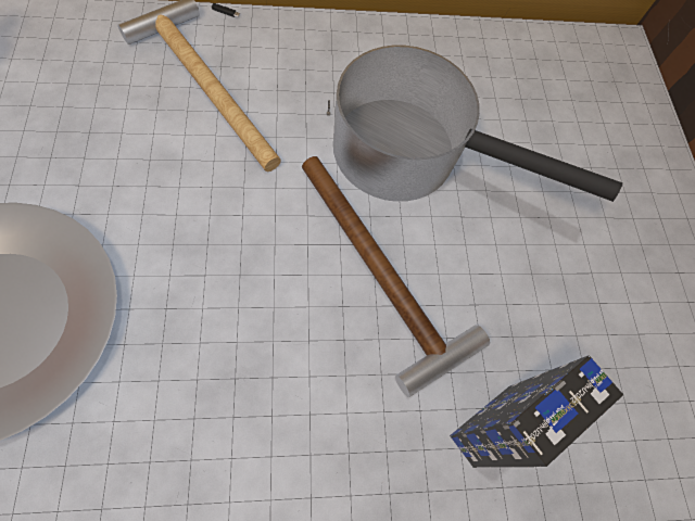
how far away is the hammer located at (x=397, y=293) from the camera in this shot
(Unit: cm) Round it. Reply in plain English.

The hammer located at (x=397, y=293) sits about 55 centimeters away.

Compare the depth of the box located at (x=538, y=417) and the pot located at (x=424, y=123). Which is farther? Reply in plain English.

The pot lies farther out.

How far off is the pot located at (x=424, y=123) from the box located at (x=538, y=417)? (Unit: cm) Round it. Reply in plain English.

About 43 centimeters, straight-line.

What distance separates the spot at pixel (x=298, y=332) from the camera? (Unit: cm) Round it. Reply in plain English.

54 centimeters.

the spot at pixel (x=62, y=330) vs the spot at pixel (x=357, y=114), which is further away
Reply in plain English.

the spot at pixel (x=357, y=114)

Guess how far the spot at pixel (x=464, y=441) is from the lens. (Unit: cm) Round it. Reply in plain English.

48 centimeters from the camera.

